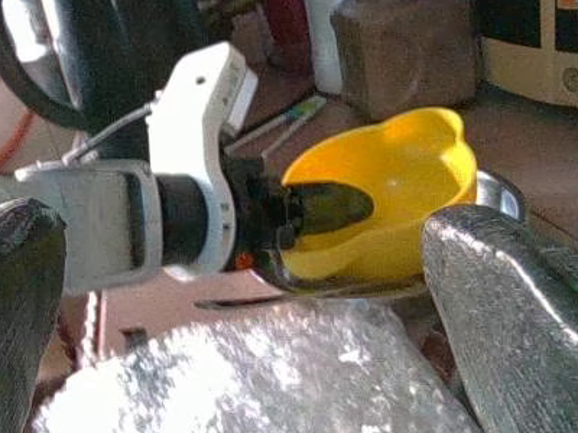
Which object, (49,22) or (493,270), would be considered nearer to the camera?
(493,270)

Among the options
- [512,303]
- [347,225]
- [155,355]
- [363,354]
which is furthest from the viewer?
[347,225]

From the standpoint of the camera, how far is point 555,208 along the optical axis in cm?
39.0

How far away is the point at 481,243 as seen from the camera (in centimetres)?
8.3

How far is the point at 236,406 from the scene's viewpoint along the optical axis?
0.834 ft

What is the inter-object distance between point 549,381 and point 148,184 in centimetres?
21.8

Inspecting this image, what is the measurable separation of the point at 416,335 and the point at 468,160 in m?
0.101

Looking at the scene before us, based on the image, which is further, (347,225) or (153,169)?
(347,225)

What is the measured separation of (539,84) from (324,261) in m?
0.288

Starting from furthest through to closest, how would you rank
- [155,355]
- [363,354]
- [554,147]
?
[554,147] → [155,355] → [363,354]

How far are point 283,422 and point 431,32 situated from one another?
402 millimetres

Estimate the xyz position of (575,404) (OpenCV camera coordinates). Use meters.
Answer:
(0.030, 0.020, 0.065)

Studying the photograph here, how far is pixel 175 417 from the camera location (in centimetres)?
25.7

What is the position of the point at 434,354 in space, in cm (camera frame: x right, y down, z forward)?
(6.8, 6.6, 28.9)

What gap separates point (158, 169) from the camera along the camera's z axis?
30.0 centimetres

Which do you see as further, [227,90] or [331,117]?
[331,117]

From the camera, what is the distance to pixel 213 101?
0.287 m

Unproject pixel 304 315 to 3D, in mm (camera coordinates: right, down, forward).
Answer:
(7, 50, 297)

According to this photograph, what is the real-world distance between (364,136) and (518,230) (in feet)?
0.995

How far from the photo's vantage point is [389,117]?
0.559 metres

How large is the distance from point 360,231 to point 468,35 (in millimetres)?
277

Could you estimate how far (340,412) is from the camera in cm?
23.4

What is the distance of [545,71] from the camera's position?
18.99 inches
